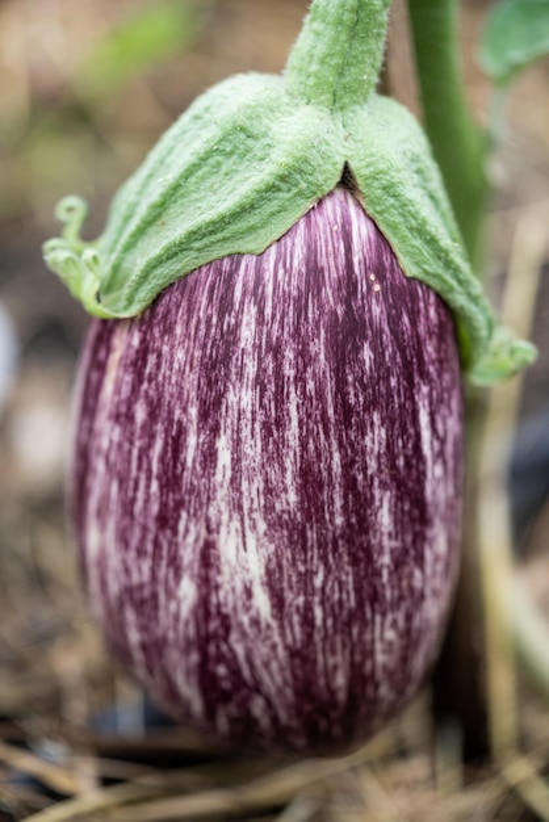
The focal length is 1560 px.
Q1. Determine the distance from the spot at pixel [131, 493] to the striped eggplant near [275, 483]. Use centimeters.
A1. 3.5

Q2. Determine the distance from the spot at pixel [218, 183] to the spot at pixel [465, 360]. Use centimeters.
A2. 7.6

Q3. The spot at pixel [131, 493]: more than 69 cm from the lens or not?
A3. no

Q4. The spot at pixel [212, 447] is how far from the camera? Use centimeters.
A4. 33.6

Q5. From the camera, how far is the striped eggplant near [275, 483]? Use centimeters.
A5. 33.5

Q6. Let me know the depth of the spot at pixel [465, 360]. Use centimeters.
A6. 36.7

